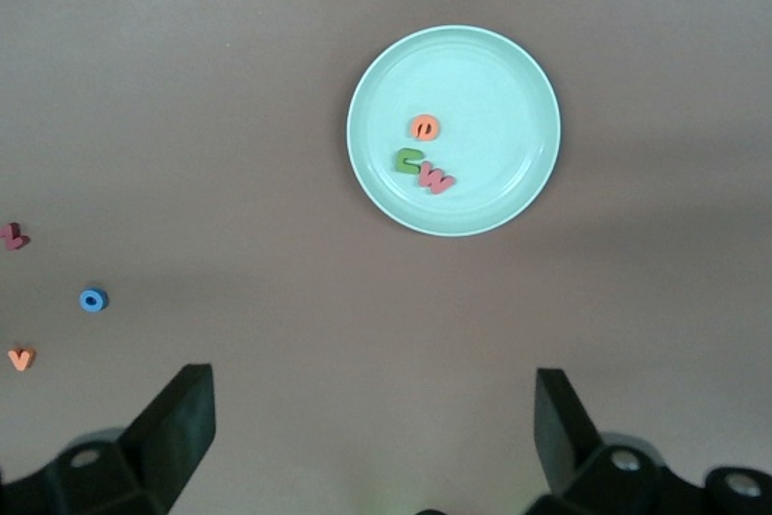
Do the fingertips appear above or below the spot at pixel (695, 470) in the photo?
above
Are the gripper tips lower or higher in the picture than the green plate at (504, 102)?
lower
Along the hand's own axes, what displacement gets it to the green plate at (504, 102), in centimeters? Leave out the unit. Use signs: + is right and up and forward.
(9.9, 9.3, 36.9)
